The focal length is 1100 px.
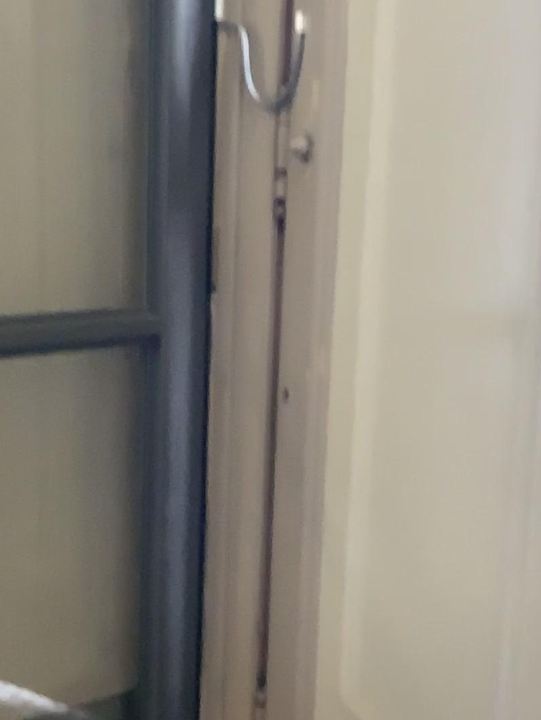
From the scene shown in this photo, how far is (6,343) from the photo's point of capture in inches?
82.1

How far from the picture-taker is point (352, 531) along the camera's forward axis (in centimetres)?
205

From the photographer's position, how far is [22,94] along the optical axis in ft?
7.46

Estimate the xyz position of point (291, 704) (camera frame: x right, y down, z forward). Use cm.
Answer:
(4, 72, 231)

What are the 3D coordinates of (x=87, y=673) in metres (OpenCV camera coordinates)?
(-0.43, 0.75, 2.62)

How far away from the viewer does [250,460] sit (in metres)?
2.39

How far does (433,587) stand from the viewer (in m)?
1.83

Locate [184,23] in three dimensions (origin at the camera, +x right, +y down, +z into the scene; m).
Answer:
(-0.17, -0.68, 2.23)

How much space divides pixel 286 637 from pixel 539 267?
1106 millimetres

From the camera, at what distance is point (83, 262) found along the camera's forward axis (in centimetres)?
243

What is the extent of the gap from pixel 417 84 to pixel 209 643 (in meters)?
1.39

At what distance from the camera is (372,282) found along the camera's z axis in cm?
197

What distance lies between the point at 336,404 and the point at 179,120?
69 cm

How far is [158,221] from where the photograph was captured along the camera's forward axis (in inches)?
91.9

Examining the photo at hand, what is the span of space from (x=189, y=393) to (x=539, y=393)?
0.98m

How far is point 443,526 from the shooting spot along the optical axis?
5.91ft
